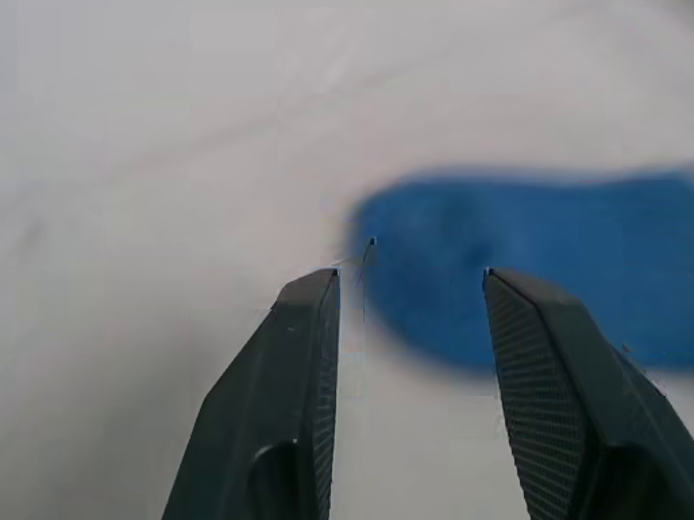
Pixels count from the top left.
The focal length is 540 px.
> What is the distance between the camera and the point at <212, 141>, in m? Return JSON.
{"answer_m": 0.177}
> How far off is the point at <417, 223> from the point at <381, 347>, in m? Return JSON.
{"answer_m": 0.050}
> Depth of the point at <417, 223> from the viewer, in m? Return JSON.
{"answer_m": 0.173}
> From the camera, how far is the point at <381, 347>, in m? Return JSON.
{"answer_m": 0.139}
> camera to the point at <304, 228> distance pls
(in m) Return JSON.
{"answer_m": 0.163}
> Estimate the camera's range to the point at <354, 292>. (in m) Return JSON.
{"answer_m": 0.153}
